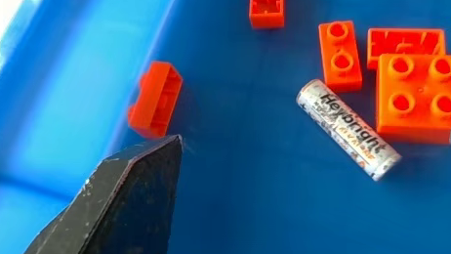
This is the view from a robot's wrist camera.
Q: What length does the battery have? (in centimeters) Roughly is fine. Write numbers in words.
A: five centimetres
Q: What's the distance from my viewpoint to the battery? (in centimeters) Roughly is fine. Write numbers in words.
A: fifteen centimetres
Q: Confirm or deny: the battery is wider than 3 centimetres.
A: nope
